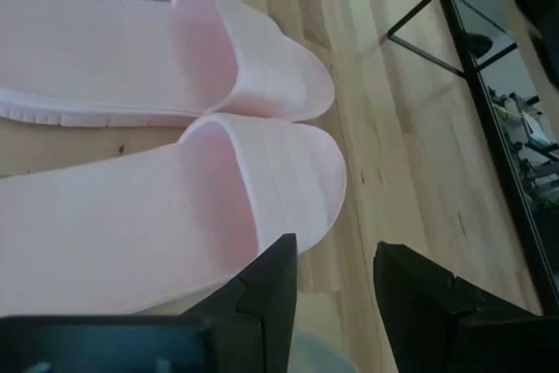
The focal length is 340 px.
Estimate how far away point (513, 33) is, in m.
0.332
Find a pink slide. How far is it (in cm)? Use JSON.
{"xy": [106, 237], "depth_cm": 16.8}
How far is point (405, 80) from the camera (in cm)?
45.9
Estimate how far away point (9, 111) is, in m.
0.173
